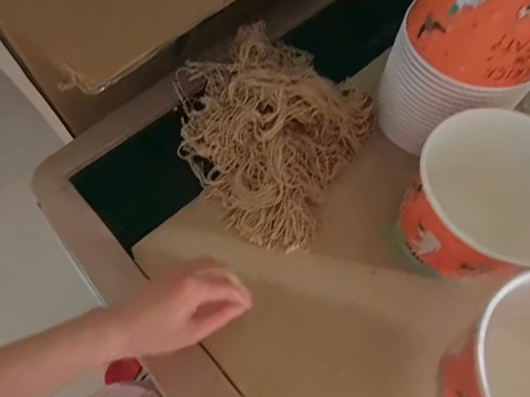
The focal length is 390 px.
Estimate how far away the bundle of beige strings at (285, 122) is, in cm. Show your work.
Endpoints: (175, 73), (330, 181)
Actual size: about 24.4 cm
Size in the image = sqrt((330 - 175)^2 + (181 - 73)^2) = 189 px
Distance = focal length * actual size / size in the image = 390 * 24.4 / 189 = 50.3 cm
